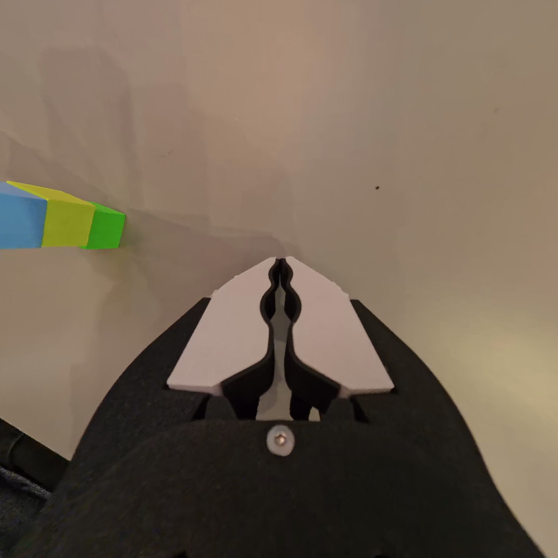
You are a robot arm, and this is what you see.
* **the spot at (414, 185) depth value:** 0.131 meters.
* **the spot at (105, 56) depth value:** 0.150 meters.
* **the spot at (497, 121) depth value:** 0.120 meters.
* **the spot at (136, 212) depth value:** 0.163 meters.
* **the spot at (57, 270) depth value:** 0.182 meters.
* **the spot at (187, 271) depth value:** 0.164 meters.
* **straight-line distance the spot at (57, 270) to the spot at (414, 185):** 0.257 meters.
